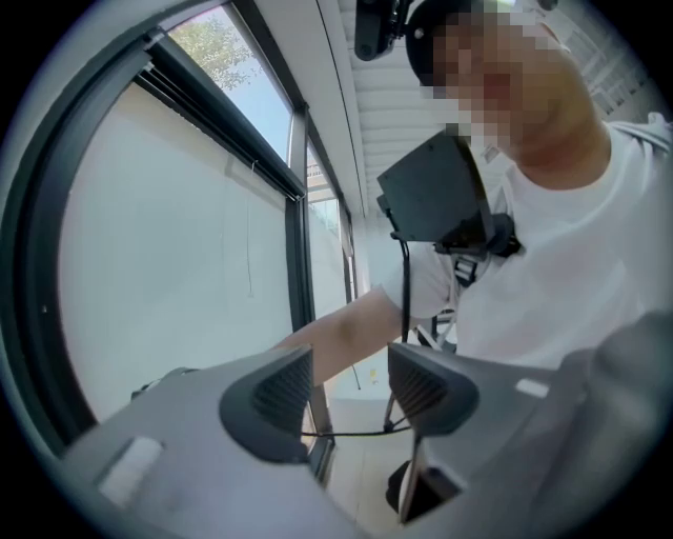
Prompt: How far apart are the surface at column 416, row 379 and the surface at column 241, row 391 in real space, point to point?
Response: 0.090 meters

Prompt: Can you tell how far the surface at column 399, row 377 is from the camera?
Response: I'd estimate 0.093 meters.

Prompt: the depth at the surface at column 255, row 378?
Response: I'd say 0.058 meters.

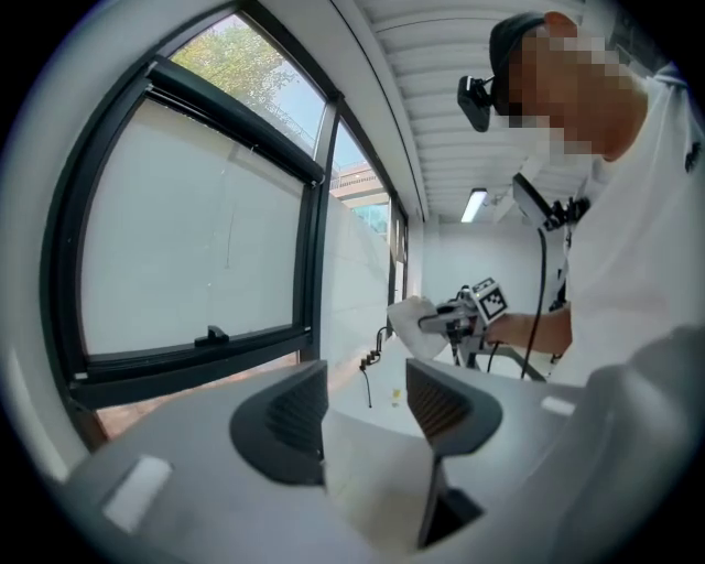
Prompt: How far apart are the surface at column 431, row 398 and the surface at column 448, row 192 in real space, point to point?
Response: 2.716 meters

Prompt: Can you tell how far the surface at column 463, row 158 is from the camera?
Response: I'd estimate 1.392 meters.

Prompt: the depth at the surface at column 431, row 398?
Response: I'd say 0.078 meters.

